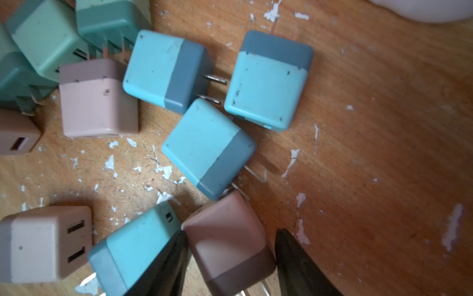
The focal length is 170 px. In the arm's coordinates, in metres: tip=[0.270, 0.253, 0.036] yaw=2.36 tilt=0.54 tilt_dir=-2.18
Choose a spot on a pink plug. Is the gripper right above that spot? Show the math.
Pink plug: pixel (230, 248)
Where the gripper would land: (232, 238)
Offset right in the image ~ 0.001 m
Offset up in the image ~ 0.001 m
Image right, in the arm's axes = (cos(yaw), sin(yaw)) = (cos(2.36), sin(2.36)) = (-0.710, 0.704)
Image up, in the arm's axes = (-sin(yaw), cos(yaw)) = (-0.704, -0.710)
Move = offset right * image right + offset up * image up = 0.001 * (-0.710, 0.704) + 0.001 * (-0.704, -0.710) = (-0.001, 0.000) m
Goal = tip + move = (0.270, 0.253) + (-0.001, 0.000) = (0.269, 0.253) m
Length of the move = sqrt((-0.001)**2 + 0.000**2) = 0.001 m
Lined up (within 0.02 m)? 0.001 < 0.02, so yes
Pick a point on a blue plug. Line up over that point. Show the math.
Blue plug: pixel (135, 246)
Where the gripper would land: (232, 238)
Offset right in the image ~ -0.059 m
Offset up in the image ~ -0.008 m
Image right, in the arm's axes = (cos(yaw), sin(yaw)) = (cos(2.36), sin(2.36)) = (-0.710, 0.704)
Image up, in the arm's axes = (-sin(yaw), cos(yaw)) = (-0.704, -0.710)
Move = offset right * image right + offset up * image up = -0.059 * (-0.710, 0.704) + (-0.008) * (-0.704, -0.710) = (0.048, -0.036) m
Goal = tip + move = (0.270, 0.253) + (0.048, -0.036) = (0.318, 0.217) m
Length of the move = sqrt(0.048**2 + (-0.036)**2) = 0.060 m
Lined up to begin with (within 0.02 m)? 0.060 >= 0.02, so no
